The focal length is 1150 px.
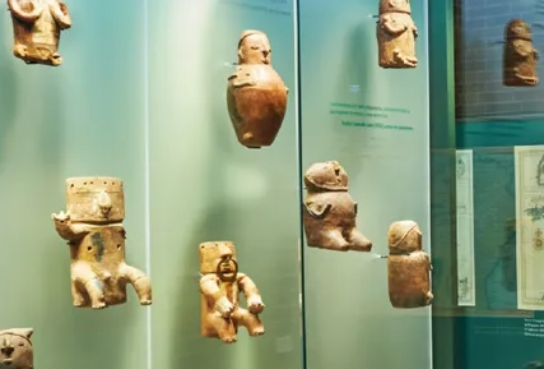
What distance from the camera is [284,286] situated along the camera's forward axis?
317 cm

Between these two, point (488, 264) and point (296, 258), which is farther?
point (488, 264)

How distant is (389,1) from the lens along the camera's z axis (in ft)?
12.1

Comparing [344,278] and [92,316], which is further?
[344,278]

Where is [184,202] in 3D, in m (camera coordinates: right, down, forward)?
(-0.24, 0.05, 3.14)

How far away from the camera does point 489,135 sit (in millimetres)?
4018

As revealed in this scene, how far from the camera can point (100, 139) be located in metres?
2.96

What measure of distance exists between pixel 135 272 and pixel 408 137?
4.25 feet

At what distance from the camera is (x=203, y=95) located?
3170 millimetres

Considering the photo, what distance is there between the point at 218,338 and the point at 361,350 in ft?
2.00

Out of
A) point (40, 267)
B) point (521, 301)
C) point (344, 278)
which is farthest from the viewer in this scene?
point (521, 301)

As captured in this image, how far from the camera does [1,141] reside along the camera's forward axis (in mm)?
2713

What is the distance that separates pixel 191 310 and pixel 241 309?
14 cm

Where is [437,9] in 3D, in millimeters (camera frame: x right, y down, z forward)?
(564, -594, 3924)

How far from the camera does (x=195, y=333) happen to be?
123 inches

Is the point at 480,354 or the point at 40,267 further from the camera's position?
the point at 480,354

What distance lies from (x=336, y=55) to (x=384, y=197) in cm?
49

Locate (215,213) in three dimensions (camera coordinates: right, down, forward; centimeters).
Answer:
(-15, 8, 316)

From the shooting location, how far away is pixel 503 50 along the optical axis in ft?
13.4

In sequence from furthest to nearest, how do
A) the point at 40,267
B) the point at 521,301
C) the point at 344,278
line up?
the point at 521,301 > the point at 344,278 > the point at 40,267

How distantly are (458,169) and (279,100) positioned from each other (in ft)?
3.36

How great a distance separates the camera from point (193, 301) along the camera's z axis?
3.13m

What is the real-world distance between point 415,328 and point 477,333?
0.29 metres
